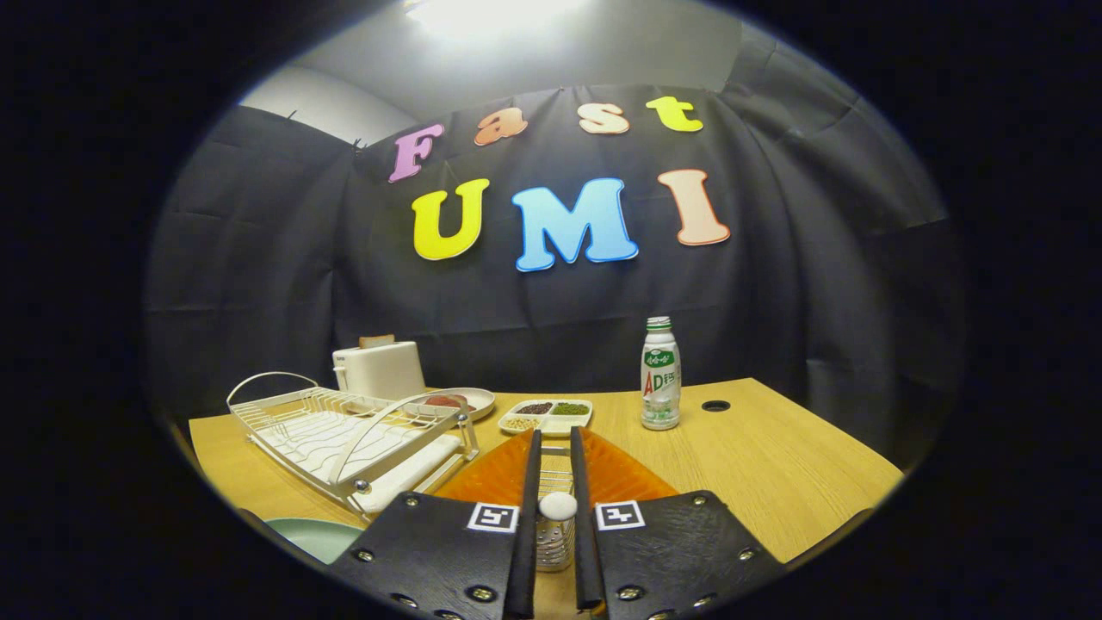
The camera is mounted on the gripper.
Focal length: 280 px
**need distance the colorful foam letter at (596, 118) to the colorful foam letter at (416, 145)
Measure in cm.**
About 72.3 centimeters, straight-line.

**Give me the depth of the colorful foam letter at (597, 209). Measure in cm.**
Maybe 71.7 centimeters.

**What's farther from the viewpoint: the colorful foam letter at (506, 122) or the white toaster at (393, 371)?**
That's the colorful foam letter.

